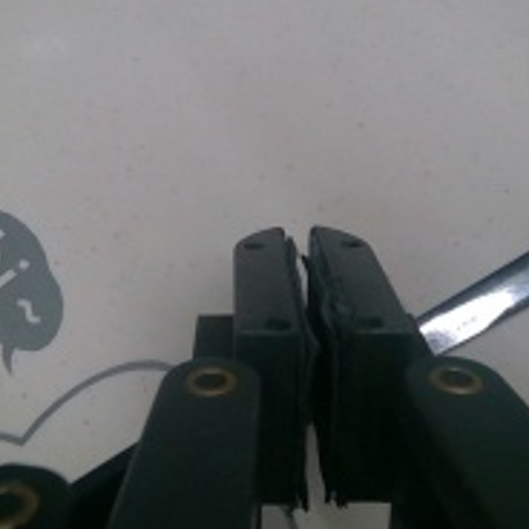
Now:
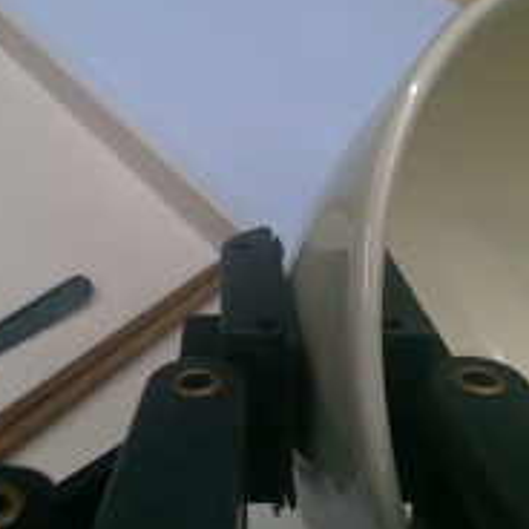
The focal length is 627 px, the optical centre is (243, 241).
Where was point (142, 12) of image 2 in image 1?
out of view
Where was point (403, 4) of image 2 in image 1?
out of view
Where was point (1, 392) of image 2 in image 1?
out of view
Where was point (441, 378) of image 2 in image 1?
on the gripper
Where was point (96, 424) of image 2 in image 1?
out of view
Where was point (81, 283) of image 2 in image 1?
out of view
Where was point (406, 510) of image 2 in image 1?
on the gripper
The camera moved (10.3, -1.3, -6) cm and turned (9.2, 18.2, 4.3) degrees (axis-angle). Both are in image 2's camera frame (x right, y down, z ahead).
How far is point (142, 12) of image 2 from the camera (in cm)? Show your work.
In image 1: out of view, so can't triangulate
Estimated depth ≈ 30.2 cm
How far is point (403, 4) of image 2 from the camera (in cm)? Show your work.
In image 1: out of view, so can't triangulate
Estimated depth ≈ 35.3 cm
